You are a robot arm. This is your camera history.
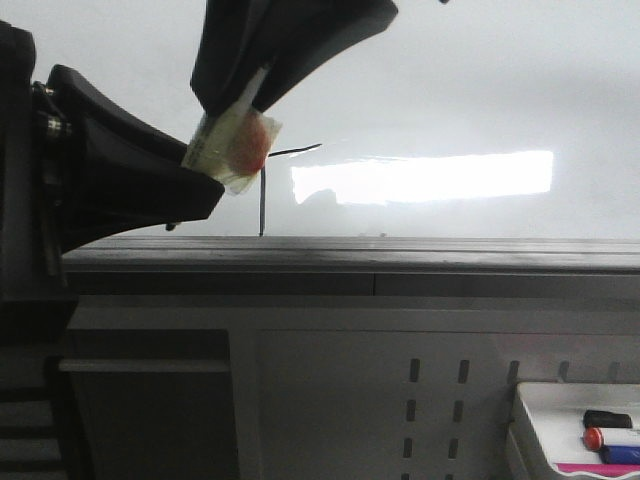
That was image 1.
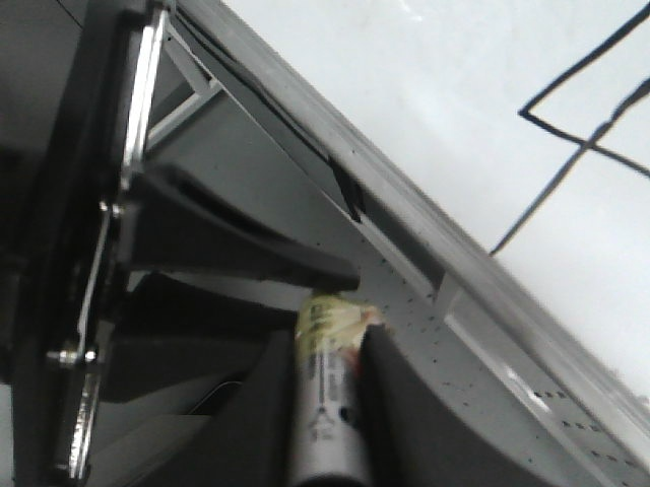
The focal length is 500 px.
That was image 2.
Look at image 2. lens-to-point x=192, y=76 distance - 47 inches
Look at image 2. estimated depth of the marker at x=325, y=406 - 4 inches
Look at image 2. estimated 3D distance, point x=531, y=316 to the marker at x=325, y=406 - 6 inches
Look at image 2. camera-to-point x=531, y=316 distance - 8 inches
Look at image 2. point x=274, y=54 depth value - 11 inches
